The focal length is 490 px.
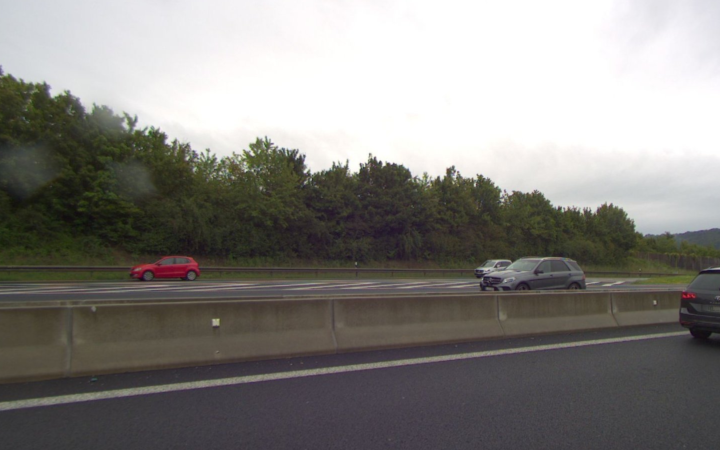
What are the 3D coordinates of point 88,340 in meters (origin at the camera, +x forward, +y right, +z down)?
(6.07, -3.33, 1.37)

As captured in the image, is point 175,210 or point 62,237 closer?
point 62,237

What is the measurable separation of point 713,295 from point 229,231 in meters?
36.3

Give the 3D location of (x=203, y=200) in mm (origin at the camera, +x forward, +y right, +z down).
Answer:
(38887, -12155, -1800)

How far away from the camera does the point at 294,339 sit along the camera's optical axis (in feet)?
23.7

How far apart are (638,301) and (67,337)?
11.7m

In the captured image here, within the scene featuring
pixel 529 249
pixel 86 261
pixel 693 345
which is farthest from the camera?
pixel 529 249

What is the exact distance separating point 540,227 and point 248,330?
212ft

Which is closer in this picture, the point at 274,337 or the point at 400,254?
the point at 274,337

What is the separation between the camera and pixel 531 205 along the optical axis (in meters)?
68.3

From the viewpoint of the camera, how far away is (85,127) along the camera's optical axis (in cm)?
3591

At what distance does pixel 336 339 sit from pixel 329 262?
122 feet

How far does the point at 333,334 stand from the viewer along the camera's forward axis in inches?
298

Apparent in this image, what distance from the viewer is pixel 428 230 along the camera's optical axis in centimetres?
5468

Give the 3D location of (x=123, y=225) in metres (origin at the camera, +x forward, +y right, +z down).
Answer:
(35.58, -16.85, 0.11)

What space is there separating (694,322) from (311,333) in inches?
262

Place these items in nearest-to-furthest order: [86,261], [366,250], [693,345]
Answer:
1. [693,345]
2. [86,261]
3. [366,250]

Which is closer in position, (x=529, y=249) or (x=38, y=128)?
(x=38, y=128)

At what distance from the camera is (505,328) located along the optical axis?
30.4 ft

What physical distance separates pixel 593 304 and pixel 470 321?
3.69 meters

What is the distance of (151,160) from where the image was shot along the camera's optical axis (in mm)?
38710

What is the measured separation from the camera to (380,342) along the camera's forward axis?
25.9ft

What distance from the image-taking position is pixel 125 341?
20.6 feet
